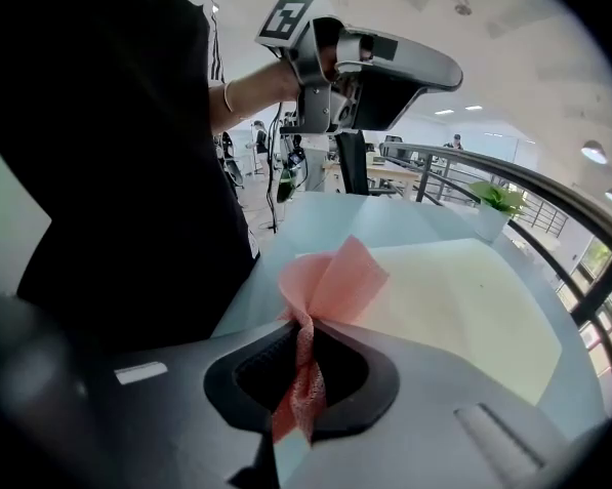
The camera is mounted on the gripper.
Seen from the camera, point (246, 280) lies at a depth of 22.0 centimeters.
The camera depth at point (414, 222) is 37.2 centimeters.
The distance between the lens and point (293, 157) is 111.9 centimeters.
The camera depth at point (288, 174) is 121.5 centimeters.
Measured from the camera, point (334, 165) sits behind point (394, 202) by 65.2 centimeters.
In camera coordinates, point (218, 329) has a depth of 15.7 centimeters.
